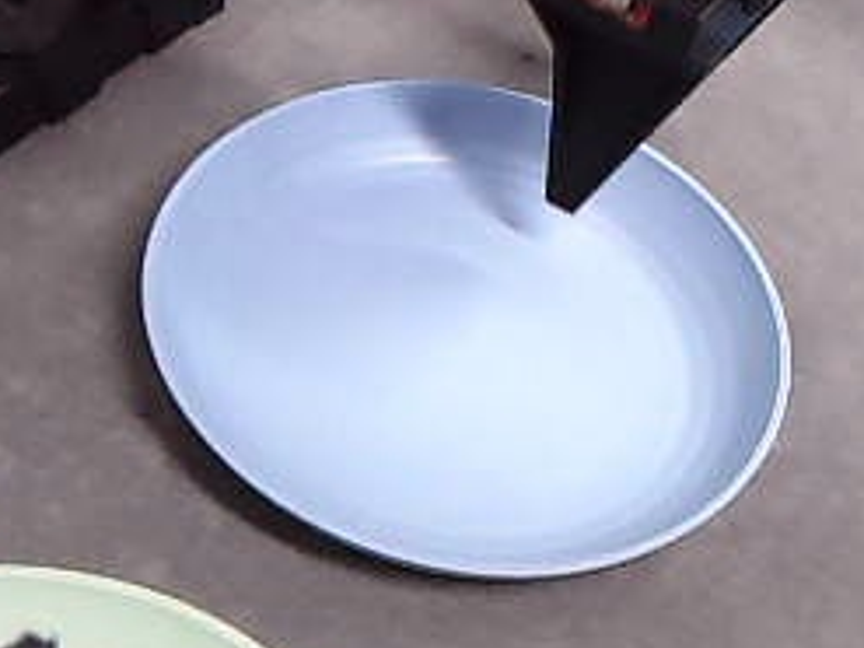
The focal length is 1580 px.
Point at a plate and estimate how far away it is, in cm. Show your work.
Location: (480, 383)
Edge pixels: (169, 199), (757, 463)
Size in pixels = √((757 − 169)² + (463 − 199)²) = 645 px
True size ≈ 19.9 cm
Depth = focal length × true size ÷ size in pixels = 1580 × 19.9 ÷ 645 = 48.7 cm
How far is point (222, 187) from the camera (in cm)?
50.5
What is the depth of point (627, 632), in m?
0.452
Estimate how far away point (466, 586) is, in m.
0.449
